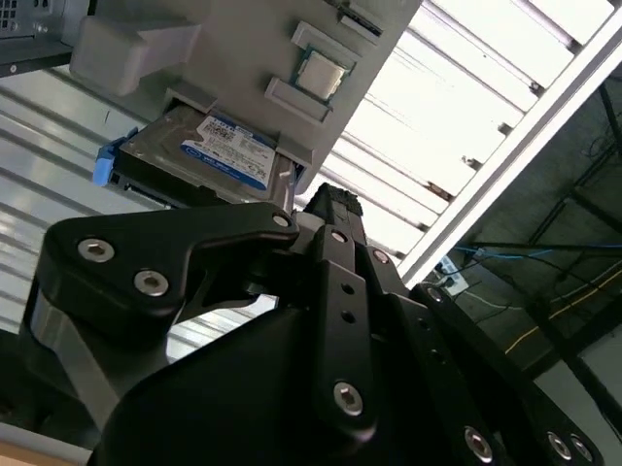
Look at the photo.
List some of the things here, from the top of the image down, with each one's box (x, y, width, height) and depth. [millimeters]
silver hard drive: [121, 104, 175, 108], 258 mm
blue cable connector: [92, 128, 46, 58], 194 mm

